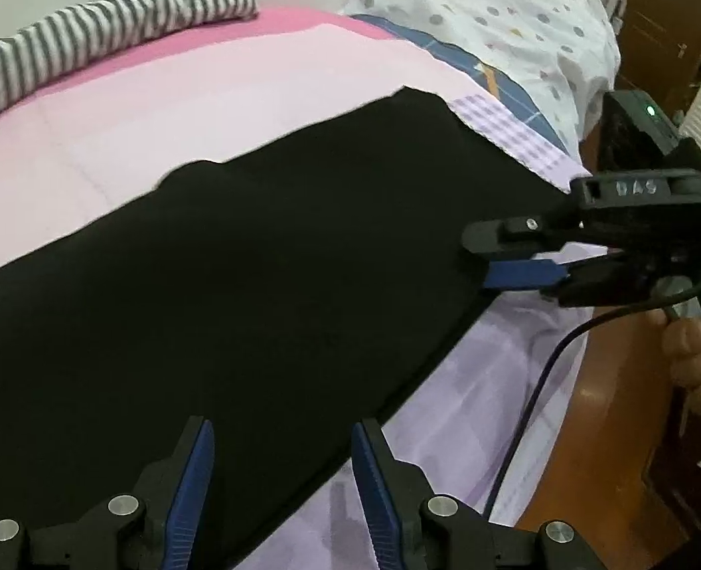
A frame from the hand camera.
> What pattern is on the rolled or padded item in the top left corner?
It has dark and light stripes.
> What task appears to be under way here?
A piece of clothing seems to be being handled with grippers, perhaps to fold or straighten it.
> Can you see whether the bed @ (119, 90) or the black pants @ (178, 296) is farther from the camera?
The bed.
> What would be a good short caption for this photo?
Grippers work with a dark garment spread out on a bed.
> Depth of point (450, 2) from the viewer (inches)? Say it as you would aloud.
Thirty inches.
